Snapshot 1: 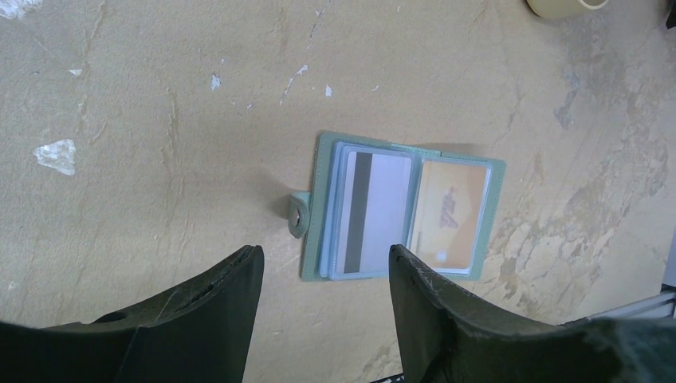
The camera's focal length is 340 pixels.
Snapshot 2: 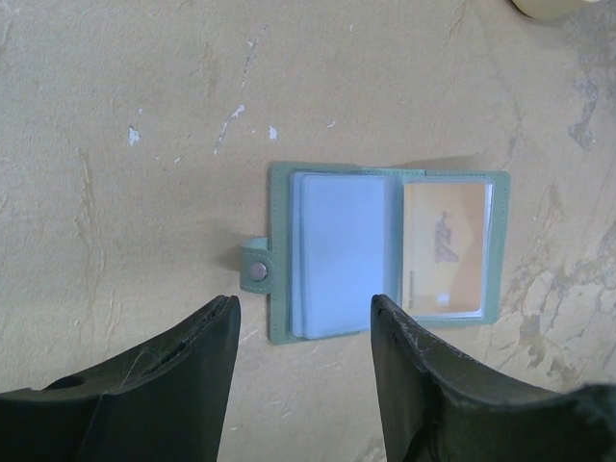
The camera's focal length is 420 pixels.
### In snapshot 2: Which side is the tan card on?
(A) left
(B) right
B

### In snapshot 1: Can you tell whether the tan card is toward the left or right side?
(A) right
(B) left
A

